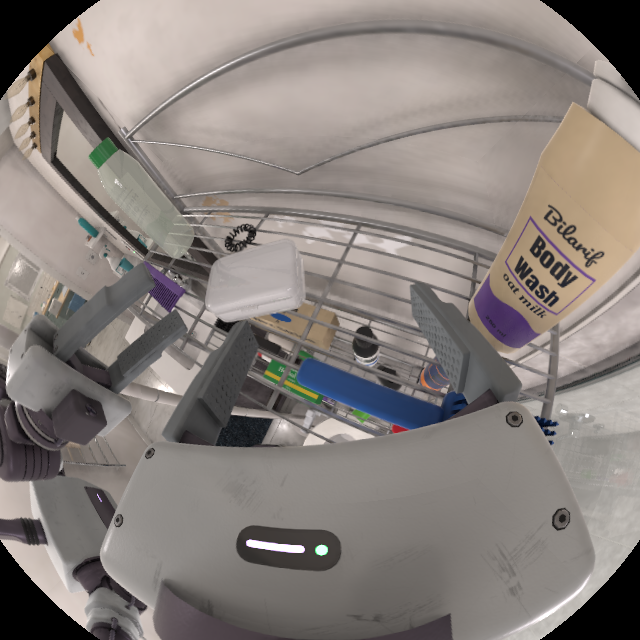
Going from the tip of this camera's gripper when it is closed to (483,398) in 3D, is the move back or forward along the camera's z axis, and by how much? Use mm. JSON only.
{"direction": "back", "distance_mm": 90}

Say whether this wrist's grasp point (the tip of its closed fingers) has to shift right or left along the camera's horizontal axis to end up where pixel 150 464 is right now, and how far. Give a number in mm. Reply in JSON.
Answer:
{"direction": "left", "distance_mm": 54}

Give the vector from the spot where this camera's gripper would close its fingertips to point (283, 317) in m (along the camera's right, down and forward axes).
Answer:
(-0.077, -0.004, 0.309)

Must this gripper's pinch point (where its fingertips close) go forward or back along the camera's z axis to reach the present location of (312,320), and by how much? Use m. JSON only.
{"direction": "forward", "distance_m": 0.055}

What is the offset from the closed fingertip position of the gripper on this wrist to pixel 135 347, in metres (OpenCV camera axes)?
(-0.156, 0.024, 0.002)

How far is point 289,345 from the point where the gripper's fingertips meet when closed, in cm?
58.0

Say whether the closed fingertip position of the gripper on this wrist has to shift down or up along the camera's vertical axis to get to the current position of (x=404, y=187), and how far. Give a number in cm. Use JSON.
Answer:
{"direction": "up", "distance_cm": 13.5}

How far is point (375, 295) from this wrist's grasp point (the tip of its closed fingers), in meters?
0.32

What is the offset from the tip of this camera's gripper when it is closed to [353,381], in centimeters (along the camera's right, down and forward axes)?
(1.7, 4.3, 0.8)

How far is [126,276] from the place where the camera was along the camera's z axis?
11.4cm

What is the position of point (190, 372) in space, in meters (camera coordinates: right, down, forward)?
(-0.518, 0.210, 0.822)

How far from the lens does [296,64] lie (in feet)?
0.37

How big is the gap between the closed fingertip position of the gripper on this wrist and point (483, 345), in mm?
93

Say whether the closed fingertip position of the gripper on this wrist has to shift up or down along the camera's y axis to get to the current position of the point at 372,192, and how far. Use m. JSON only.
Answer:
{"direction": "up", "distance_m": 0.140}

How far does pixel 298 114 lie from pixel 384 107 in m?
0.09

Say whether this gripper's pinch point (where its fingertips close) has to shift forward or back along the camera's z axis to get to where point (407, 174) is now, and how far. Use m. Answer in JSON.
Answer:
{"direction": "forward", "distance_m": 0.041}

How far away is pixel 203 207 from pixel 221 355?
34.8 centimetres

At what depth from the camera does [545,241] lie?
6.4 cm

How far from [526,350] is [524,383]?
198 millimetres

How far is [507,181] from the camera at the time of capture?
0.13m
